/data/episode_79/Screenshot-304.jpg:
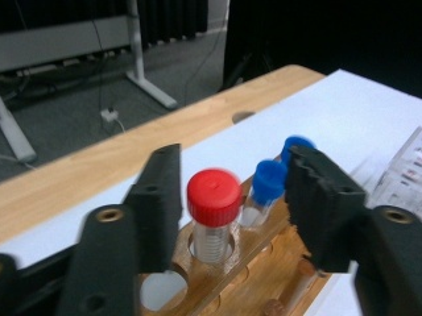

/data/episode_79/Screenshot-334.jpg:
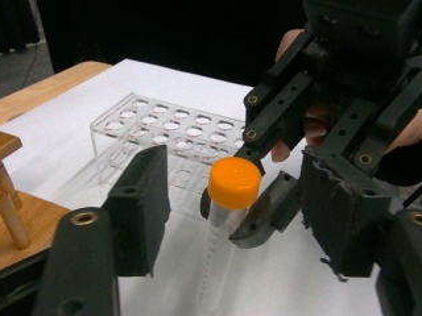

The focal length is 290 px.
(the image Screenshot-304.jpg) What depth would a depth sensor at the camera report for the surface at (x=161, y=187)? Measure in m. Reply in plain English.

Looks like 0.08 m.

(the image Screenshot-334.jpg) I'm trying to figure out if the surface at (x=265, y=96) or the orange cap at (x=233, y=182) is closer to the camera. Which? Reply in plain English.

The orange cap at (x=233, y=182) is nearer the lens.

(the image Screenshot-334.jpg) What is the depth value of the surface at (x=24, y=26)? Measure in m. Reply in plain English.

Around 2.08 m.

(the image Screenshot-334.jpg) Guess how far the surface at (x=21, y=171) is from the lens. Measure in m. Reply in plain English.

Maybe 0.31 m.

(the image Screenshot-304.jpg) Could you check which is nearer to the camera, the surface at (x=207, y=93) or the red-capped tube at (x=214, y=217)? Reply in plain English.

It looks like the red-capped tube at (x=214, y=217) is nearer.

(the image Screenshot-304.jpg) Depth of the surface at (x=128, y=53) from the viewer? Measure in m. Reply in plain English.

2.09 m from the camera.

